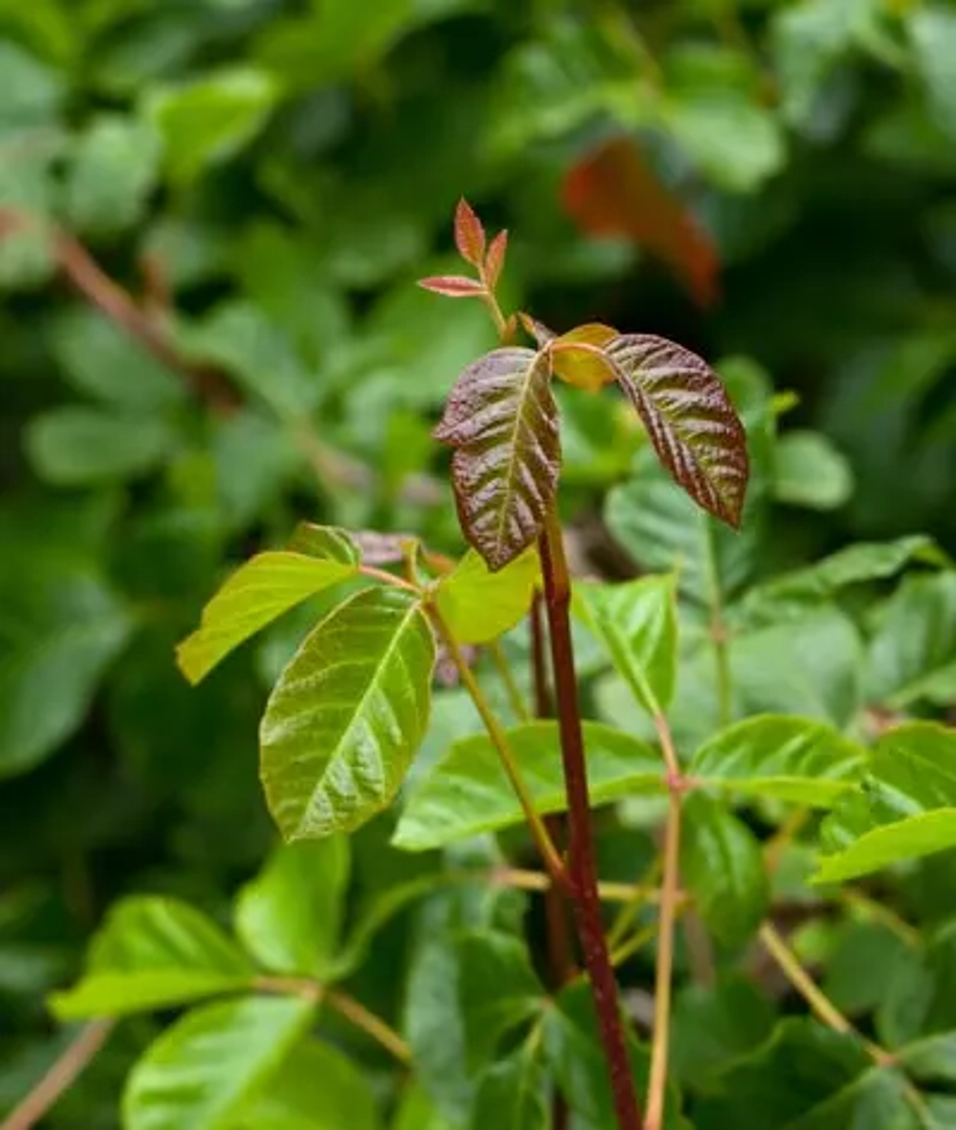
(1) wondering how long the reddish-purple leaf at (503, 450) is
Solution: 4.6 cm
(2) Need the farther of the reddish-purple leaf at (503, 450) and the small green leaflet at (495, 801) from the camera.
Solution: the small green leaflet
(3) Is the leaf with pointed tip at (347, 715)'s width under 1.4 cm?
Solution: no
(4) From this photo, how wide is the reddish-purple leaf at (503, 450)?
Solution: 2.6 cm
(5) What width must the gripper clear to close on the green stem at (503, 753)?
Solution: 0.3 cm
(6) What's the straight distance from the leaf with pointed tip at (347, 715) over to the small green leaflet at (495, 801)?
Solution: 8.2 cm
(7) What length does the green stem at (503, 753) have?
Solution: 7.2 cm
